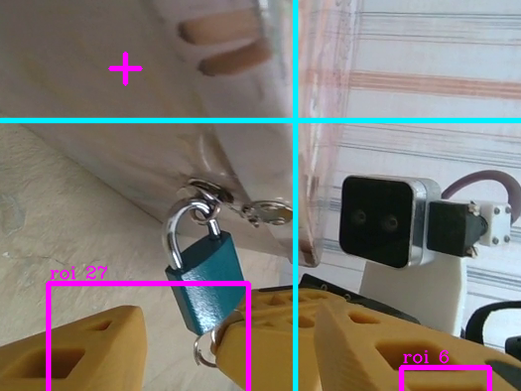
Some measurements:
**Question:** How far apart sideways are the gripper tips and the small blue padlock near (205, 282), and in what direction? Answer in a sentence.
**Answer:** With respect to the gripper tips, the lateral displacement of the small blue padlock near (205, 282) is 0.8cm to the left.

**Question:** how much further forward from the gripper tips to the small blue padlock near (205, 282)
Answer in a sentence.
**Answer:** The forward offset of the small blue padlock near (205, 282) from the gripper's fingertips along the gripper's pointing direction is 1.8cm.

